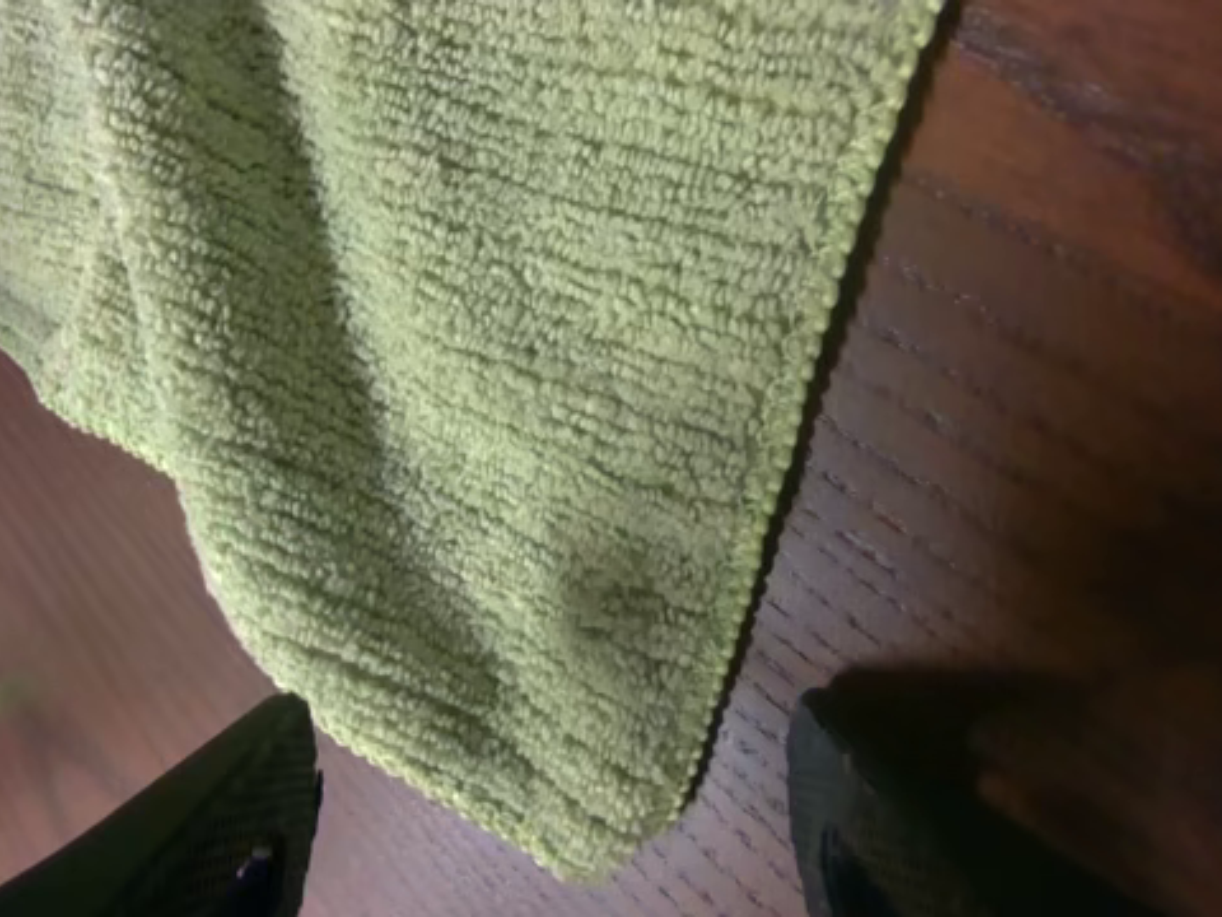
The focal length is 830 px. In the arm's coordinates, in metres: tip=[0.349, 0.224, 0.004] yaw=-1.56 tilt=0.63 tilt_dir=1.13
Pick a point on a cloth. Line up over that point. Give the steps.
Cloth: at (395, 253)
Spot straight below the gripper: (606, 707)
Offset right in the picture ≈ -0.034 m
Offset up in the picture ≈ 0.058 m
Picture right, in the arm's axes = (cos(yaw), sin(yaw)) = (cos(-1.56), sin(-1.56)) = (0.011, -1.000)
Picture up, in the arm's axes = (-sin(yaw), cos(yaw)) = (1.000, 0.011)
Move = offset right · picture right + offset up · picture up = -0.034 · (0.011, -1.000) + 0.058 · (1.000, 0.011) = (0.058, 0.035) m
Target = tip + move = (0.349, 0.224) + (0.058, 0.035) = (0.407, 0.259) m
Distance to move = √(0.058² + 0.035²) = 0.068 m
Lined up before the move (within 0.02 m)? 0.068 ≥ 0.02, so no
